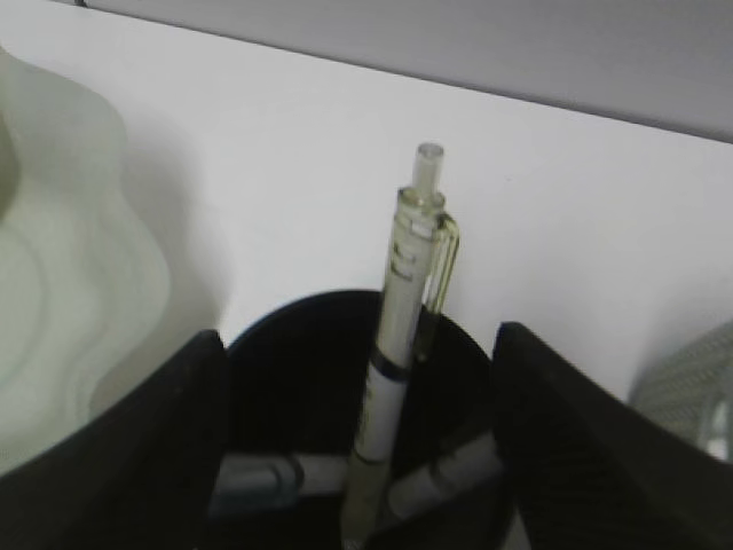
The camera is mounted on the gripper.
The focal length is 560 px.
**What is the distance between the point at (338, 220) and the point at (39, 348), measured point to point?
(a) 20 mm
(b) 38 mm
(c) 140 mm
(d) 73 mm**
(c)

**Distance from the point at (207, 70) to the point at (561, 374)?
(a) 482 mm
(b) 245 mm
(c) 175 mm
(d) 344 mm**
(b)

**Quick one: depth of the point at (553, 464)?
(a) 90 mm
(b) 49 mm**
(a)

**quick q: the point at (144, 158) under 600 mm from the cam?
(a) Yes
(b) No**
(a)

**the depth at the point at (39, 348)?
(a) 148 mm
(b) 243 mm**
(b)

